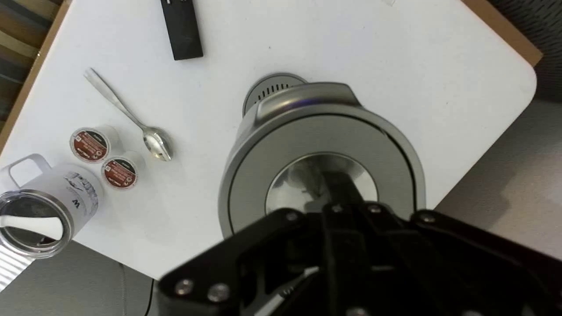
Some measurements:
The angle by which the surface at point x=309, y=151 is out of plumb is 89 deg.
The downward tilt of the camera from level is 70 deg.
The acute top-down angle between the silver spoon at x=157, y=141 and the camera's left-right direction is 53 deg.
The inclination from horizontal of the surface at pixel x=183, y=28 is 2 deg.
